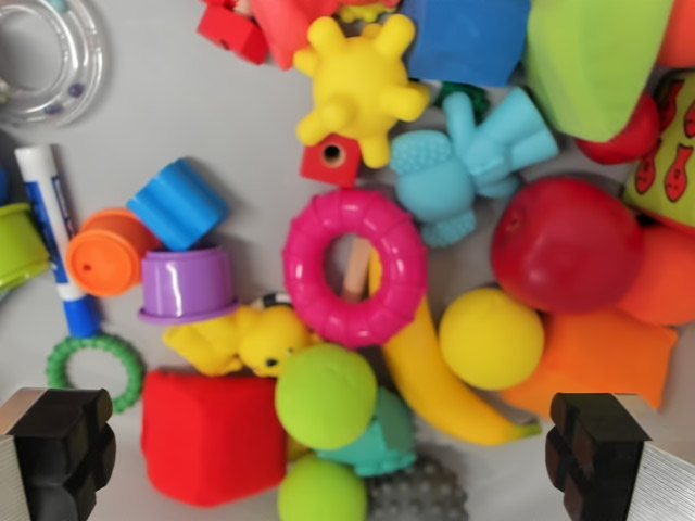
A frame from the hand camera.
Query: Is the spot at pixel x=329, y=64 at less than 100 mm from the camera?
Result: no
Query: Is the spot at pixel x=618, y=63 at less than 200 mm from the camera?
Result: no
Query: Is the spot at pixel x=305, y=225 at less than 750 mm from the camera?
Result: yes
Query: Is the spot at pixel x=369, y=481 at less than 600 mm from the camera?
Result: yes
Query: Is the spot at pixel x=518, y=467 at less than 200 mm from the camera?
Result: no
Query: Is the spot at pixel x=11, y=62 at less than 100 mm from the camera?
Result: no
